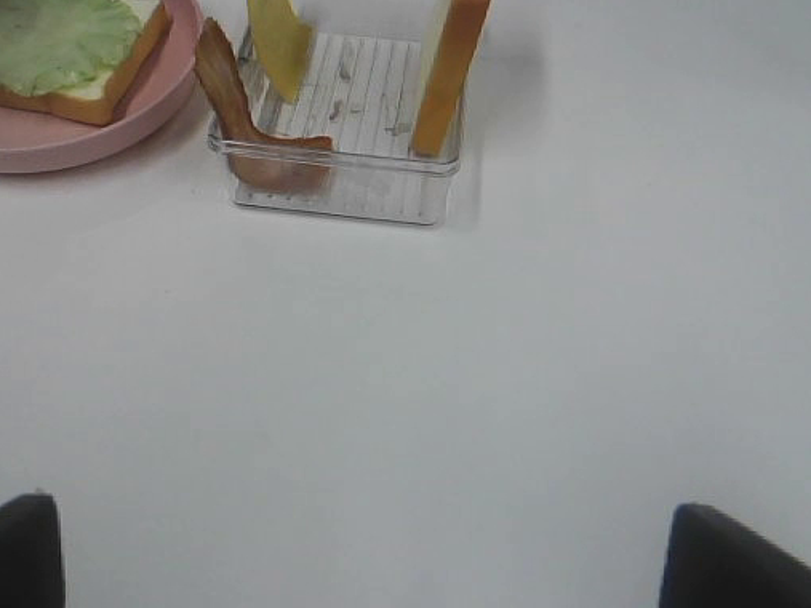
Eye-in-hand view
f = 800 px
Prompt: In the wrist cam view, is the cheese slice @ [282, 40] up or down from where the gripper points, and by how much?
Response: up: 7.3 cm

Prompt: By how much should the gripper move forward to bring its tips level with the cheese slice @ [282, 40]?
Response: roughly 43.6 cm

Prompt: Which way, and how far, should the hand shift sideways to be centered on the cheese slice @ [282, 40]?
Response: left: 4.6 cm

